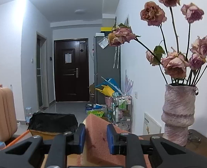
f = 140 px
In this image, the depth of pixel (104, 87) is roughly 2.75 m.
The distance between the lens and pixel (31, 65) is 2.98 m.
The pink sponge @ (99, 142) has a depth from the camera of 0.11 m.
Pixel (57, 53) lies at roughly 4.57 m from the camera.
